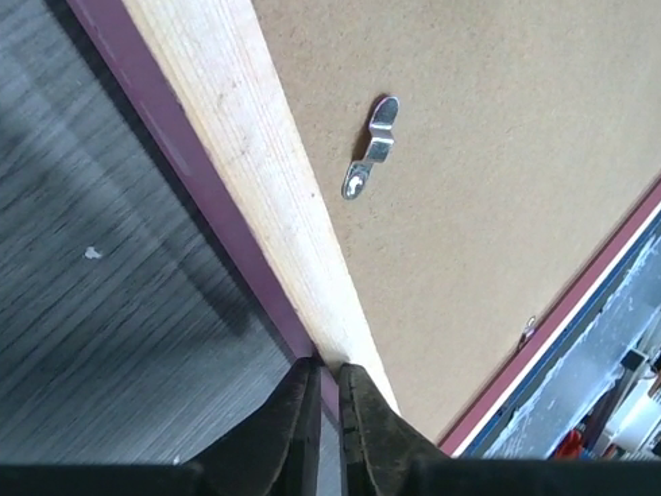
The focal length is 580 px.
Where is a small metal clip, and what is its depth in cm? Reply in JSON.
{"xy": [385, 111], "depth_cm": 12.9}
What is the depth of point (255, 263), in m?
0.12
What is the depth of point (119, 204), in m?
0.10
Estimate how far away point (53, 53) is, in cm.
7.8
